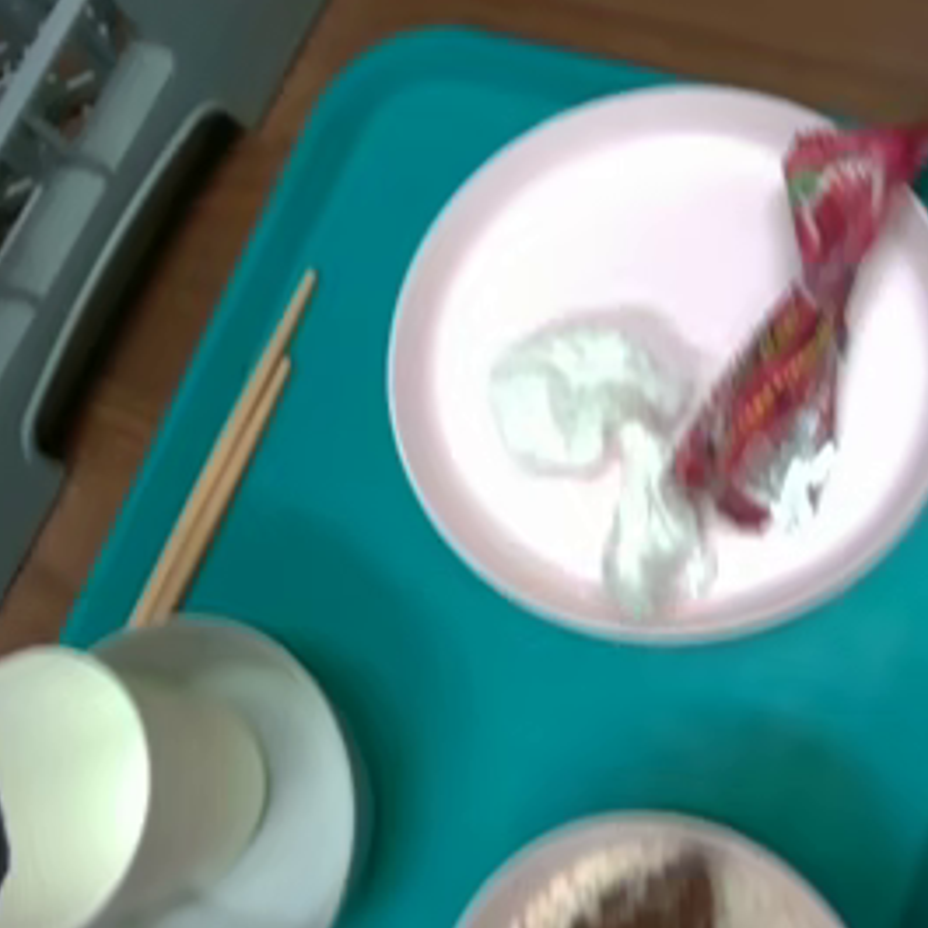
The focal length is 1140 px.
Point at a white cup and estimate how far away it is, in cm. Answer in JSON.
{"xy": [131, 775], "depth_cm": 29.8}
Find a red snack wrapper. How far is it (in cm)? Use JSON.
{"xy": [845, 166], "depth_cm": 34.7}
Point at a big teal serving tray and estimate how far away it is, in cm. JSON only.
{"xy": [831, 733], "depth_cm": 33.8}
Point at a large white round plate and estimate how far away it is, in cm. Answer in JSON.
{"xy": [621, 215], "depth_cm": 39.3}
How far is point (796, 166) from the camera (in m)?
0.356
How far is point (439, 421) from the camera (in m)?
0.387
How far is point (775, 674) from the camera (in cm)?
34.8
